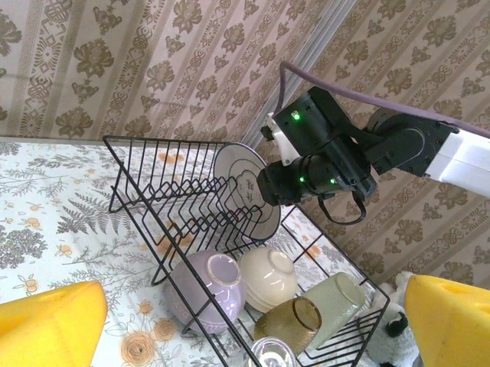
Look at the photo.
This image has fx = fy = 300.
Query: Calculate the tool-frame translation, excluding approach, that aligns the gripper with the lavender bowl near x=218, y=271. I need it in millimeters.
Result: Left 41 millimeters, down 205 millimeters.
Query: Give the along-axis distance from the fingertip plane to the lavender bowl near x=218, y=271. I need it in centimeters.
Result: 23.6 centimeters.
